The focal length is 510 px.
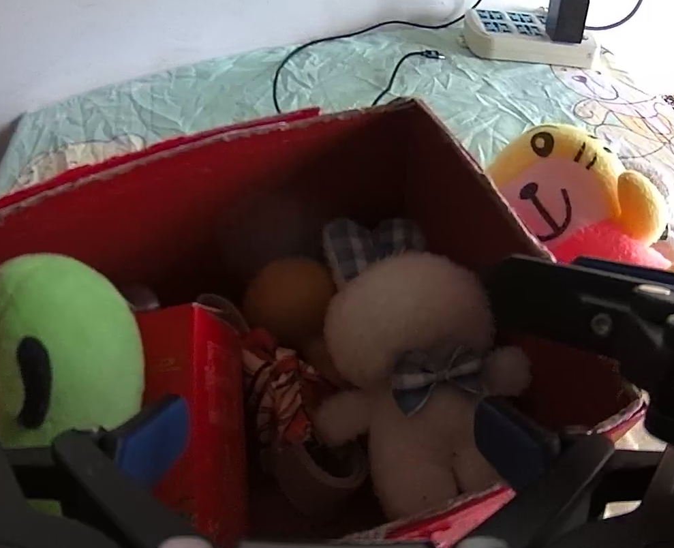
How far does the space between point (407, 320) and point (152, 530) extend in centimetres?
15.5

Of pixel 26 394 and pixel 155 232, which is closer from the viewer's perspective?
pixel 26 394

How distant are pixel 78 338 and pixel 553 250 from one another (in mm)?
241

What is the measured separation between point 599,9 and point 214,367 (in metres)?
0.79

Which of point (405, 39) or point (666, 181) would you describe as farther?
point (405, 39)

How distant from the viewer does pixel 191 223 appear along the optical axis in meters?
0.26

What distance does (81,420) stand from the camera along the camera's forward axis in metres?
0.15

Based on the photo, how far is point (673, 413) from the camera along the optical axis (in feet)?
0.21

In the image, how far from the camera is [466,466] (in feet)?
0.64

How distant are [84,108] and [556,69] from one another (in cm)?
55.9

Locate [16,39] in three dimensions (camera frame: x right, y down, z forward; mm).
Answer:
(-374, -274, 459)

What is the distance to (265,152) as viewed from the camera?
0.25 m

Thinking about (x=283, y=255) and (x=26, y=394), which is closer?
(x=26, y=394)

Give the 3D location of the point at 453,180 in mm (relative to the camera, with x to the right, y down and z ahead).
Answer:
(55, -44, 232)

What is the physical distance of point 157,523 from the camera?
0.208 ft

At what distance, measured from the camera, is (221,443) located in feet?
0.68

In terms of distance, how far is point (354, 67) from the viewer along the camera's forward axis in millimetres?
537
